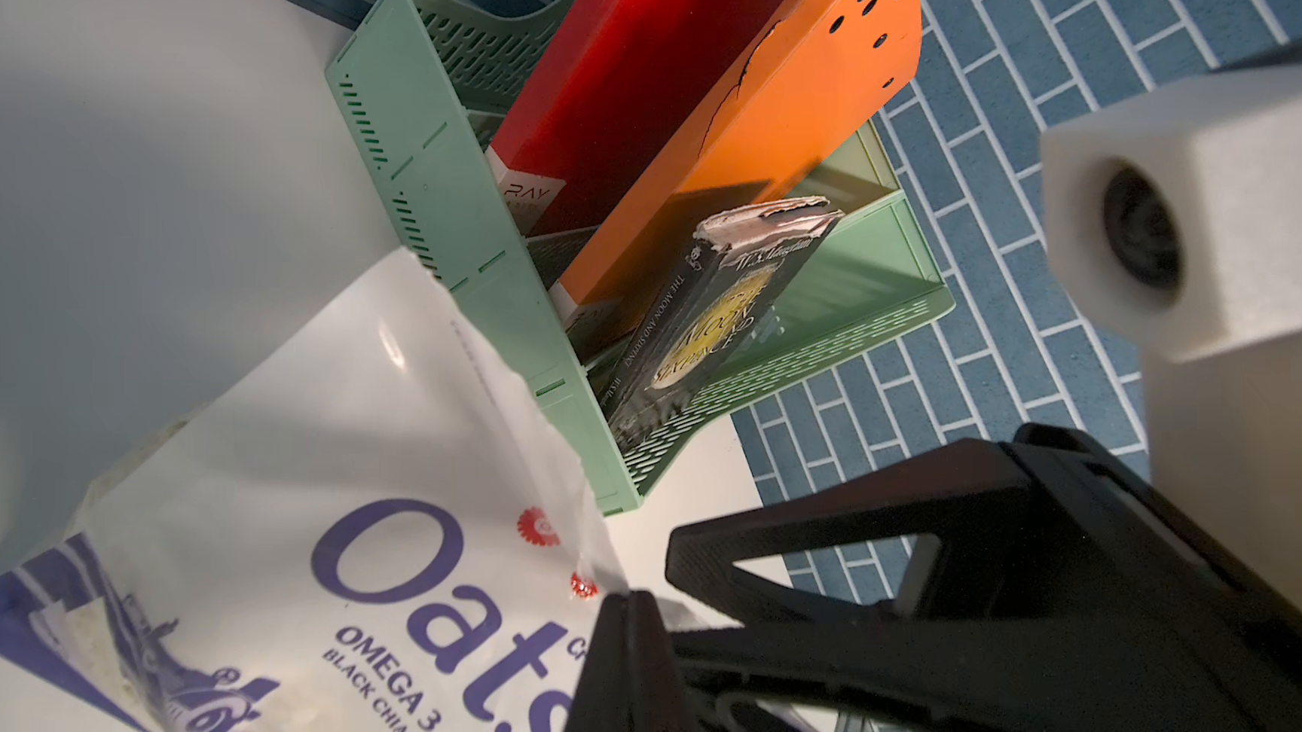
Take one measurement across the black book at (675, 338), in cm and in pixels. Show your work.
Real size ≈ 15.9 cm
Endpoints: (609, 423), (786, 199)
Apparent size = √((786 - 609)² + (423 - 199)²) = 285 px
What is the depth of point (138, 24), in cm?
25.6
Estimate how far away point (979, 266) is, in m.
0.57
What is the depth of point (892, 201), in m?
0.41
